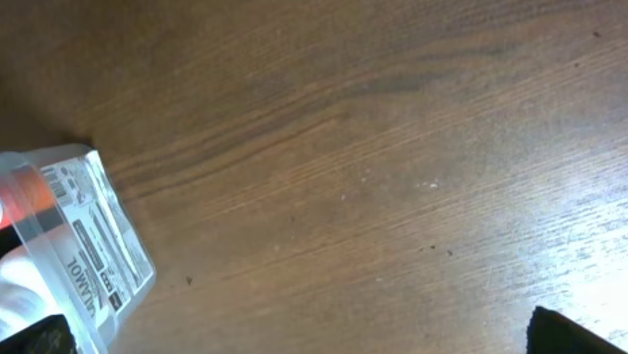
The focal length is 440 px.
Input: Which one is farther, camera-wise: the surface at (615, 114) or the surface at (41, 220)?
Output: The surface at (615, 114).
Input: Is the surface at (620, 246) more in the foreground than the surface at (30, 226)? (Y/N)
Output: N.
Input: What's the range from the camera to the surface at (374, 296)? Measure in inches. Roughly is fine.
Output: 12 in.
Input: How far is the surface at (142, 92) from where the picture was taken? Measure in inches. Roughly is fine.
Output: 11 in.
